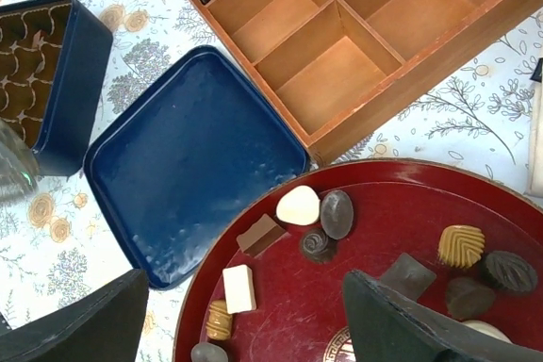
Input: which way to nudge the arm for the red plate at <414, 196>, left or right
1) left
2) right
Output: 2
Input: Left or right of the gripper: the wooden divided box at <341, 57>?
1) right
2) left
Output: 1
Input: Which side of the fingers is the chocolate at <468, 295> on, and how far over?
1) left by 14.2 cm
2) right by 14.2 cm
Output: 2
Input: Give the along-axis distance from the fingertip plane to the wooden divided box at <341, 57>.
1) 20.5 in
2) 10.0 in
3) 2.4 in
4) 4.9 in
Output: 2
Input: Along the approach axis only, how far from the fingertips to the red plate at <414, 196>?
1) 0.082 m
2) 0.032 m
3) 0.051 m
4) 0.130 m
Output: 4
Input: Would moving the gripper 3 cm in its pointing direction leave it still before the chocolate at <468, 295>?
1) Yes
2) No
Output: 1
